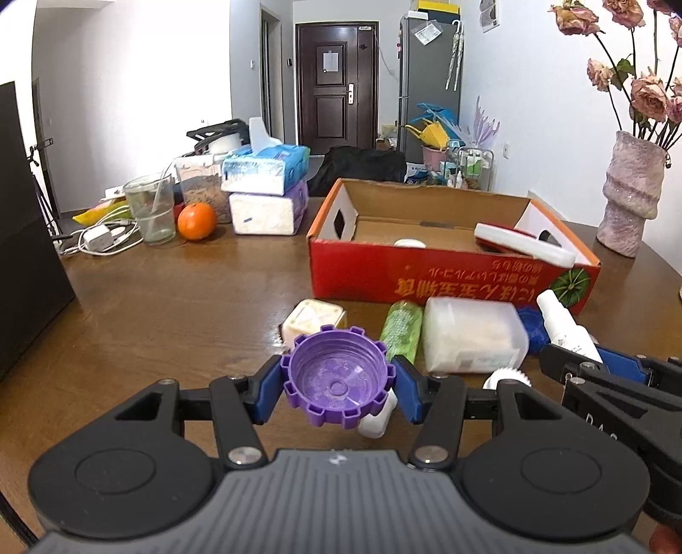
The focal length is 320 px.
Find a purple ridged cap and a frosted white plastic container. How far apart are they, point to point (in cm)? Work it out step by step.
Purple ridged cap: pixel (339, 378), depth: about 14.9 cm
Frosted white plastic container: pixel (473, 337), depth: about 23.3 cm
Gap in the image plane: about 10.6 cm
Depth gap = 23.3 - 14.9 = 8.4 cm
Total distance = sqrt(gap in the image plane^2 + depth gap^2) = sqrt(10.6^2 + 8.4^2) = 13.5 cm
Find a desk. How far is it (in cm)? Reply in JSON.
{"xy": [171, 307], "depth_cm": 32.5}
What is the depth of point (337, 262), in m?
0.308
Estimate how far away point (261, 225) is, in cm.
46.5
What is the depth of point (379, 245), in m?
0.291
